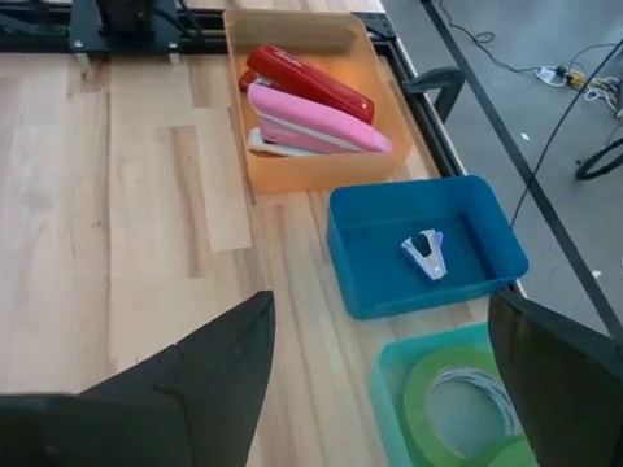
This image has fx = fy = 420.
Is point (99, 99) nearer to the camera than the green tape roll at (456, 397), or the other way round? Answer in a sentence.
Between the green tape roll at (456, 397) and point (99, 99), the one closer to the camera is the green tape roll at (456, 397).
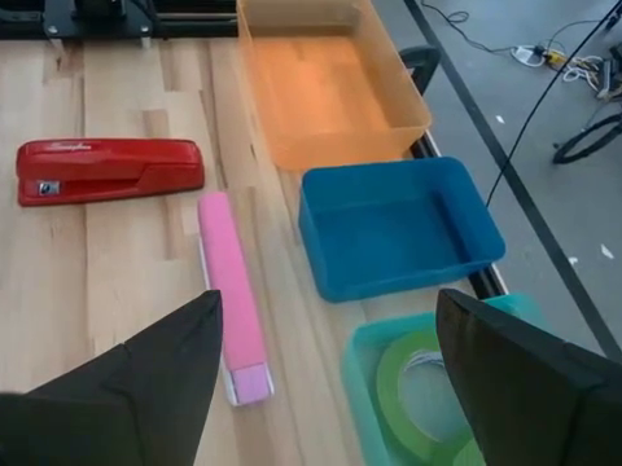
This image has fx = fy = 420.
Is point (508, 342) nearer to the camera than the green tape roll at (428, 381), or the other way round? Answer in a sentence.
Between the green tape roll at (428, 381) and point (508, 342), the one closer to the camera is point (508, 342).
